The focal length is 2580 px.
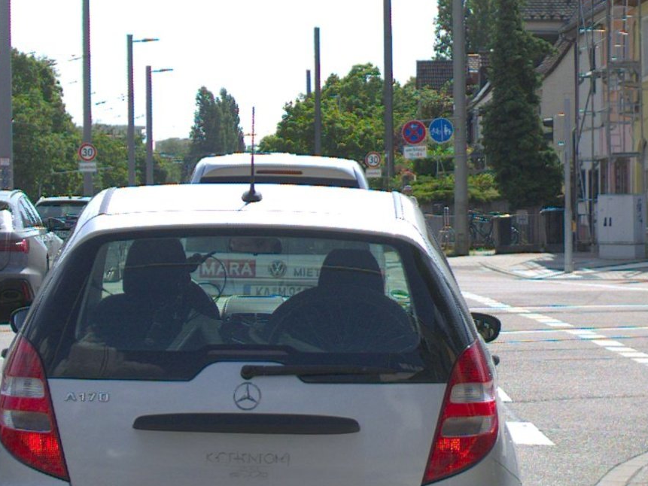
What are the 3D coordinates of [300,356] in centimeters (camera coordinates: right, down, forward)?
(-8, 39, 893)

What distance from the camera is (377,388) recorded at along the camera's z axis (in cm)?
765

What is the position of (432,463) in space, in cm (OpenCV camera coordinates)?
(32, 64, 760)

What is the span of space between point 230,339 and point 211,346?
243 millimetres

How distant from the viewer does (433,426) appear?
7628 millimetres

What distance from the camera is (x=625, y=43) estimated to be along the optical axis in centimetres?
6912

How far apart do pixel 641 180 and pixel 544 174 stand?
12222mm

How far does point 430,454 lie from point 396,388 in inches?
8.6

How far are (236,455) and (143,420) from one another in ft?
0.96

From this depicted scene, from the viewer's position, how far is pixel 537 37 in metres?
77.7

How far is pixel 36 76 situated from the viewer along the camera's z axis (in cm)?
5958

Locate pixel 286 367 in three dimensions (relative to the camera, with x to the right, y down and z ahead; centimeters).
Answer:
(-13, 41, 860)

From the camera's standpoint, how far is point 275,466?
7611mm

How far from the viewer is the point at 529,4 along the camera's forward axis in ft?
255

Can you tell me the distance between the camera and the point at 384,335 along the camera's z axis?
772 cm

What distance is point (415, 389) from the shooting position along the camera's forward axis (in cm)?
765
